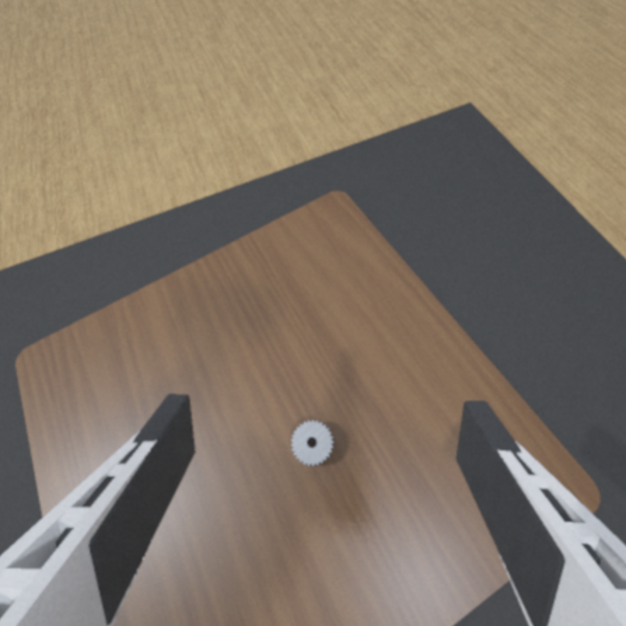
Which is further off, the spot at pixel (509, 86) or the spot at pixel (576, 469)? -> spot at pixel (509, 86)
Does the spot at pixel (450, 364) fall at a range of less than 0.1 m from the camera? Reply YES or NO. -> NO
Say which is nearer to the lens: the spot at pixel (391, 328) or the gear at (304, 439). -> gear at (304, 439)
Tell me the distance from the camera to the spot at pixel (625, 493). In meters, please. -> 0.226
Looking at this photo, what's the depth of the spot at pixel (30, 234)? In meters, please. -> 1.377
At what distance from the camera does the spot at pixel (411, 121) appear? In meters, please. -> 1.442
